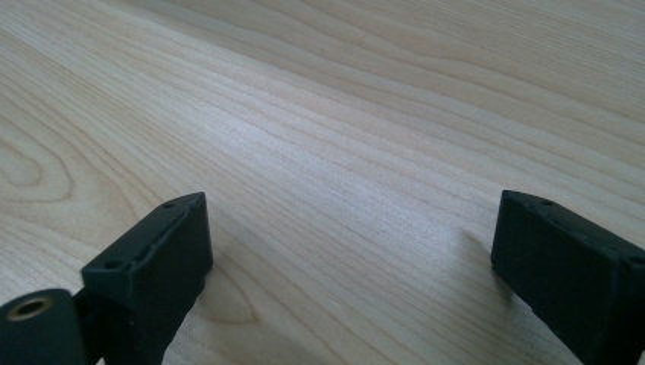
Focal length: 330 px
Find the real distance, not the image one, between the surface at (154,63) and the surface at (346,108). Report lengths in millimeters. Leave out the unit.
98
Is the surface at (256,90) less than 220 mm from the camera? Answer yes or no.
Yes
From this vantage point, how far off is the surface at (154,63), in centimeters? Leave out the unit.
16.2
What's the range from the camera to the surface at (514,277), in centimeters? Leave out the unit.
8.7
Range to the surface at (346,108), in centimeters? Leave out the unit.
14.8
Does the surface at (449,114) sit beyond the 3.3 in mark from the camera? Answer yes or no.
Yes
